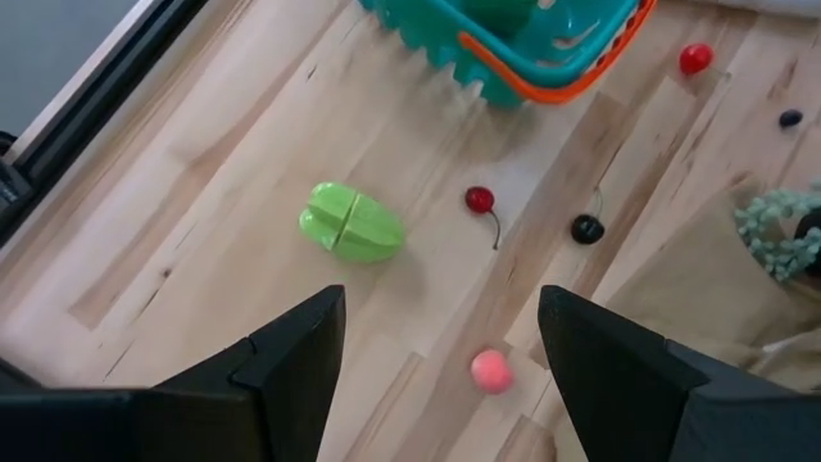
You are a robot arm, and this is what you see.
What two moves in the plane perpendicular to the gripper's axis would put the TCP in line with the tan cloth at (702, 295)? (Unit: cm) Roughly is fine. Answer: To center the tan cloth at (702, 295) on the tool axis, the gripper moves 24 cm right and 11 cm down.
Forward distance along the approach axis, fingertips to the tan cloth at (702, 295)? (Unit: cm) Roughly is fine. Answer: That'd be 22 cm.
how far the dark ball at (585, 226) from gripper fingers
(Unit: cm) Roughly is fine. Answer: Roughly 26 cm.
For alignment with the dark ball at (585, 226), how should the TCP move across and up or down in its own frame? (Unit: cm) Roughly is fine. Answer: It's 13 cm right and 5 cm down in the gripper's frame.
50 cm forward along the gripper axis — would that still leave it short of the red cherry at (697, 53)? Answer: No.
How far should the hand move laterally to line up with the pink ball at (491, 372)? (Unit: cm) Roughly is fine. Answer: It comes to 5 cm right.
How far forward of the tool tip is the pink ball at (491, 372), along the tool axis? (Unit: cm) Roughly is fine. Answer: 16 cm more.
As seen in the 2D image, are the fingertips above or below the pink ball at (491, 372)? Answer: In the 2D image, the fingertips are above the pink ball at (491, 372).
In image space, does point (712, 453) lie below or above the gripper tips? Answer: Point (712, 453) appears below the gripper tips in the image.
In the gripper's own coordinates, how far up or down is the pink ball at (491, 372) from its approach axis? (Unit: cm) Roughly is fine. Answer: Go 15 cm down.
